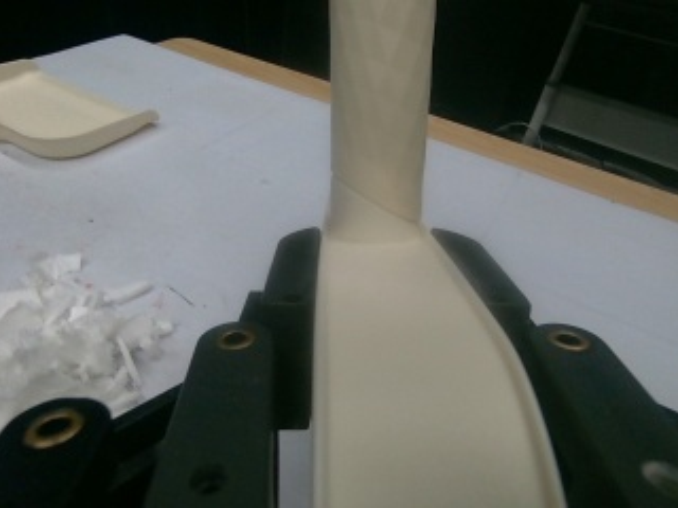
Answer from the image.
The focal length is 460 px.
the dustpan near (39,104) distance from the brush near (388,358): 0.465 m
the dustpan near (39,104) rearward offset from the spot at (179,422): 0.357 m
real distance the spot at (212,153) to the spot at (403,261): 0.323 m
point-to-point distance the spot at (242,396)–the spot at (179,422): 0.008 m
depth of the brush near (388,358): 0.075 m
